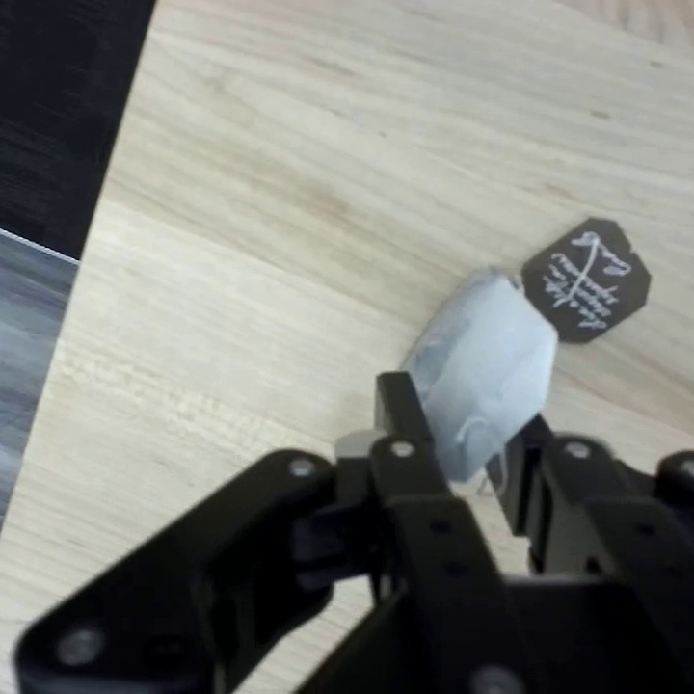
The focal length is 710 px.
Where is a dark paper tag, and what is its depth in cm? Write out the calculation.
Position in the image: (587, 280)
Edges: (558, 239), (617, 324)
Span in the image = √((617 − 558)² + (324 − 239)²) = 103 px
True span ≈ 2.7 cm
Depth = focal length × true span / span in the image = 710 × 2.7 / 103 = 18.6 cm
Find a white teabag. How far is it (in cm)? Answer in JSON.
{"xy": [496, 348], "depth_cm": 15.1}
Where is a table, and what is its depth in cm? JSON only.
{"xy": [241, 173], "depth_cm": 18.5}
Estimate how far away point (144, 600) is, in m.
0.089
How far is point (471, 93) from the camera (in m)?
0.174
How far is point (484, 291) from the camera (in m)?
0.162
